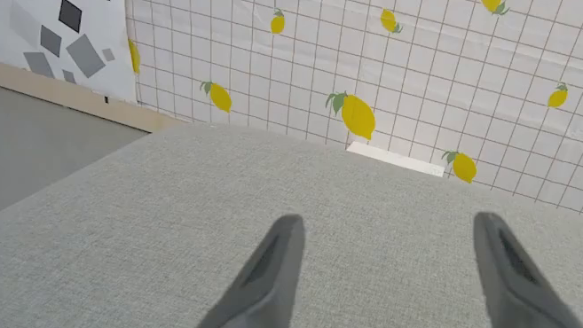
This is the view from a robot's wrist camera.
(1) Estimate the depth separation of the spot at pixel (75,97) relative to the spot at pixel (396,186). (Unit: centimetres) Number only.
Solution: 90.1
(2) Which has the larger distance to the camera, the spot at pixel (200,158) or the spot at pixel (431,53)?
Solution: spot at pixel (431,53)
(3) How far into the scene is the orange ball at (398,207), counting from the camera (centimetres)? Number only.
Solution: not found
(4) Find a lemon-printed grid wall panel and give the pixel.
Solution: (427,27)
